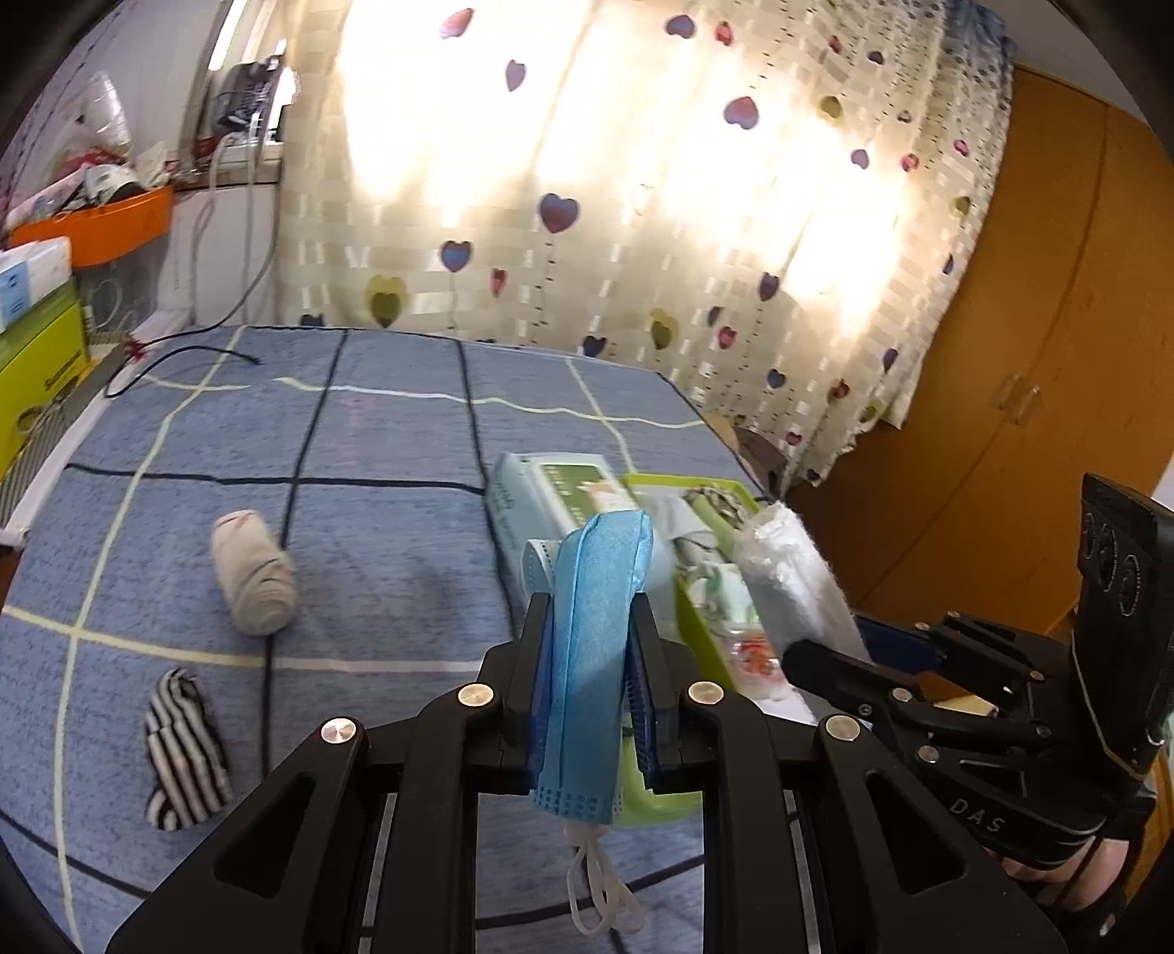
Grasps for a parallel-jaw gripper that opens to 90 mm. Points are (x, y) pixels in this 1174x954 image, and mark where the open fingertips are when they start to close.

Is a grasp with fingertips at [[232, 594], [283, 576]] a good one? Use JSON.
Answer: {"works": false, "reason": "too_narrow"}

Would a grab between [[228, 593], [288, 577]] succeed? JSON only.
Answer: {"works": false, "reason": "too_narrow"}

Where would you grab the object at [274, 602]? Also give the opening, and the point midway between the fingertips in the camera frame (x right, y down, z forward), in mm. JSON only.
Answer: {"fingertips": [[213, 602], [302, 564]], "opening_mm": 71, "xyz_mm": [-209, 58, 230]}

